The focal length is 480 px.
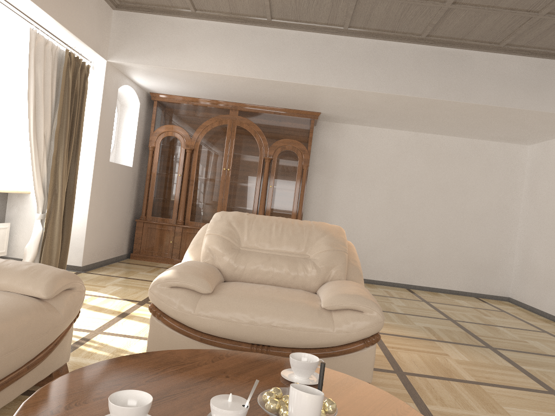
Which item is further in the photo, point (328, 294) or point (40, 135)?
point (40, 135)

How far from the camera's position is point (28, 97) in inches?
163

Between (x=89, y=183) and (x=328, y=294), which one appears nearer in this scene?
(x=328, y=294)

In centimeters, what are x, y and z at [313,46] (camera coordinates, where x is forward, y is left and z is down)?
(512, -38, -172)

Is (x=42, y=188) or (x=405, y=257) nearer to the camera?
(x=42, y=188)

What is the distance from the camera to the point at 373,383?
112 inches

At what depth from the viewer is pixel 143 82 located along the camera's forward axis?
6028 millimetres

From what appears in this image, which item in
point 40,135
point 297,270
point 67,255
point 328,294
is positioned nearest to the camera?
point 328,294

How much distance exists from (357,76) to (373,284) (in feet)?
10.6

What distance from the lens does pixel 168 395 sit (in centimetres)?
139

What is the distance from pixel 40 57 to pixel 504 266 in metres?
6.47

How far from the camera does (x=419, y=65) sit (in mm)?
5084

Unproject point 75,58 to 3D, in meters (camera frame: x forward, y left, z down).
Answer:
(4.70, 1.97, -1.46)

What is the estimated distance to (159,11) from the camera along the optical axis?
201 inches

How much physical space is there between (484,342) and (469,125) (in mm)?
3043

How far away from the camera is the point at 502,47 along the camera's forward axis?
4.96 metres

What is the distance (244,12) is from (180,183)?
101 inches

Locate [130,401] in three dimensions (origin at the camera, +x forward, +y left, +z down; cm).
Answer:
(121, 37, 49)

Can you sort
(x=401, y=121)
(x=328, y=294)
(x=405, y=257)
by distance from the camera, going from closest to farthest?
(x=328, y=294) → (x=401, y=121) → (x=405, y=257)

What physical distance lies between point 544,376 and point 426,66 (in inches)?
125

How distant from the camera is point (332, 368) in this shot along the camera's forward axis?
2.62m

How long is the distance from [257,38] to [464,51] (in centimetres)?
219

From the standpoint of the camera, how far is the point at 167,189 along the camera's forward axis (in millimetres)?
6622
